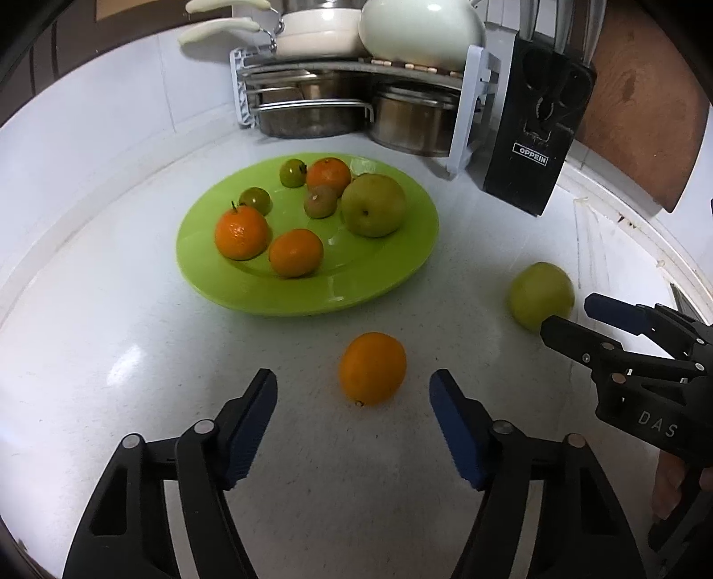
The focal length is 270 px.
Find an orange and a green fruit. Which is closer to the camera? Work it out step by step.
Orange: at (372, 366), depth ≈ 12.3 cm
Green fruit: at (543, 292), depth ≈ 14.4 cm
Compare the depths: 12.3 < 14.4
Answer: orange
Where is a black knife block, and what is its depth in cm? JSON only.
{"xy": [533, 173], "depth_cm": 23.2}
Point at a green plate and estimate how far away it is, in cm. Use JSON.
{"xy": [360, 268], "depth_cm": 18.1}
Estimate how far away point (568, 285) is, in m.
0.141
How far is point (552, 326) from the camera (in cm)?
12.4
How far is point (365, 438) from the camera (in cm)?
12.8
